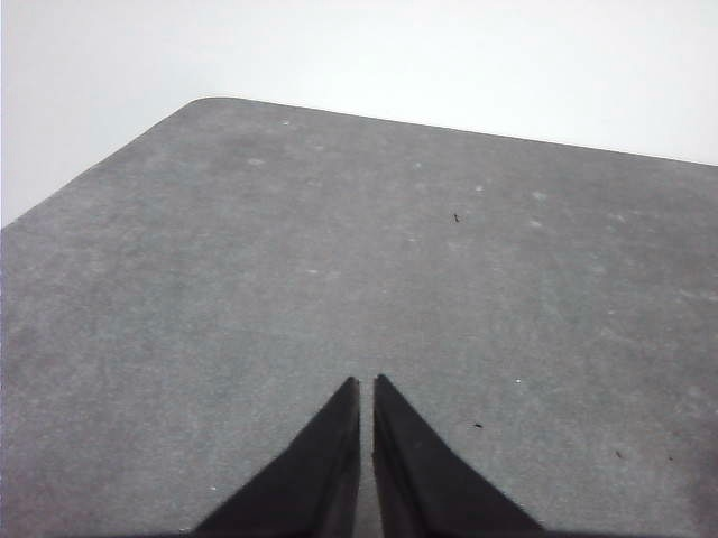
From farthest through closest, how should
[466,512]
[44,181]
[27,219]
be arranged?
[44,181], [27,219], [466,512]

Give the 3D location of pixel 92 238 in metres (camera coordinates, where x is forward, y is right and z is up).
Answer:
(0.378, -0.203, 0.023)

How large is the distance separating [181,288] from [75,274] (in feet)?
0.230

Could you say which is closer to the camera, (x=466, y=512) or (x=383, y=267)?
(x=466, y=512)

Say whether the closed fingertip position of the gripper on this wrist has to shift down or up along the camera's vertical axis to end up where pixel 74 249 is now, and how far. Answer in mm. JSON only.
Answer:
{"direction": "up", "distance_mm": 44}

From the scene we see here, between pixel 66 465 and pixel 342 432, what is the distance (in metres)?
0.191

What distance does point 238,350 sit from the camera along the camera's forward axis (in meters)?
0.297

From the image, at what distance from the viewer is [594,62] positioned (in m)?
0.645

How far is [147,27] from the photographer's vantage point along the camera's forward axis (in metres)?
0.660

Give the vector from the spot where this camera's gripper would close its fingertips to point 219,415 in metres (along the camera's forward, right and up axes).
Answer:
(0.133, -0.075, -0.043)

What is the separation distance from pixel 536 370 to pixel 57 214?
370mm

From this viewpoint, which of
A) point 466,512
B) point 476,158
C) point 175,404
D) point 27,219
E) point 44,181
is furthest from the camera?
point 44,181

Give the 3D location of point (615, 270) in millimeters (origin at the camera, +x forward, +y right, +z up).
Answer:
(428, 207, -1)

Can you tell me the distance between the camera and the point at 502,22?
62.8 centimetres

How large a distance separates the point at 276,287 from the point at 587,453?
0.214 meters

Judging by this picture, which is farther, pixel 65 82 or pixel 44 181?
pixel 44 181

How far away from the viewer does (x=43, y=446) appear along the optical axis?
23.0 cm

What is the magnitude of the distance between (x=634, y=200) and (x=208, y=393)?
1.655 feet

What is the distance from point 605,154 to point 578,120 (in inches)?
2.35

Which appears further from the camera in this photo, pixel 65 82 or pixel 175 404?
pixel 65 82

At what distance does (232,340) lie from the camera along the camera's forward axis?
0.993ft

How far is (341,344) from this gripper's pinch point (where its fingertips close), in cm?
18.9

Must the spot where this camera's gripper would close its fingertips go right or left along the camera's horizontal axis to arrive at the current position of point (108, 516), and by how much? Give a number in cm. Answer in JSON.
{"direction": "left", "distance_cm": 10.6}

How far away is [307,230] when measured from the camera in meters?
0.425

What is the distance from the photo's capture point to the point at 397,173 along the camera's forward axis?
1.820 feet

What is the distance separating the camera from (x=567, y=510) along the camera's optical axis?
0.770 ft

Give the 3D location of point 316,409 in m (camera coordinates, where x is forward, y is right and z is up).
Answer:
(0.266, -0.026, -0.073)
